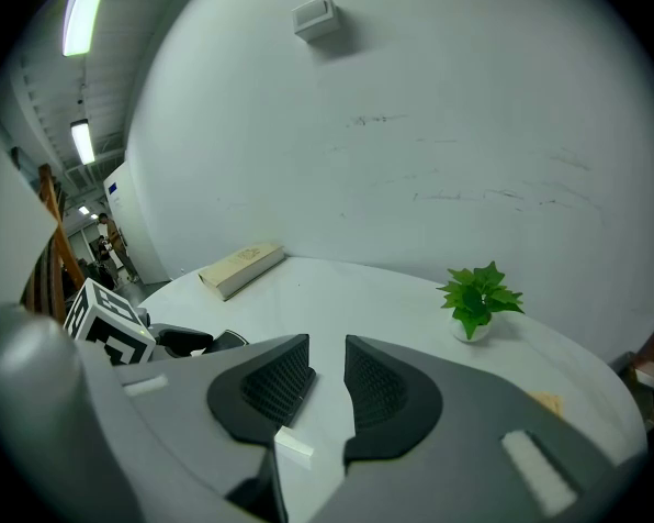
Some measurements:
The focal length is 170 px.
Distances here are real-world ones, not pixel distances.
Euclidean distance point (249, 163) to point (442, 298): 583 mm
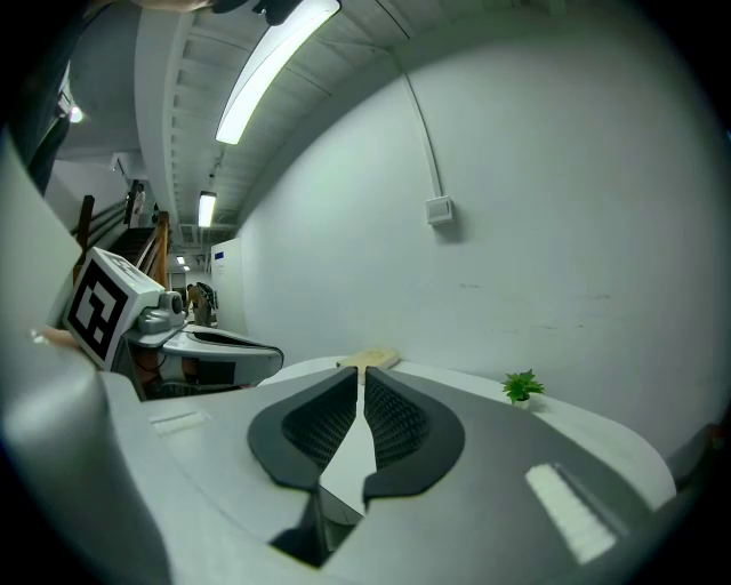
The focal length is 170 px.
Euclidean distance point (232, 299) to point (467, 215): 3495 mm
